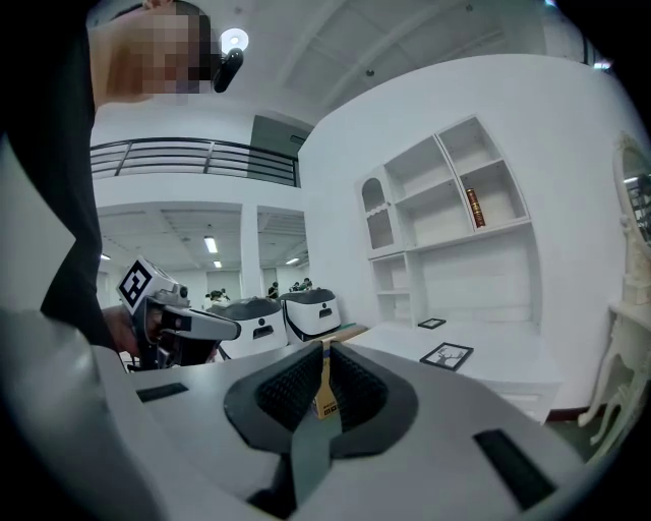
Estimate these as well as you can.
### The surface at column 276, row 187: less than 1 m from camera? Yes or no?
No.

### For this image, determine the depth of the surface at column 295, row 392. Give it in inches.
Approx. 2.9 in.

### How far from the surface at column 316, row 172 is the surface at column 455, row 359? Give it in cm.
Approx. 251.3 cm.

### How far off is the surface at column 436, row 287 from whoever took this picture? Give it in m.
Approx. 0.936 m.

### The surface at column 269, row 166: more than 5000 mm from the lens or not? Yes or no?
No.

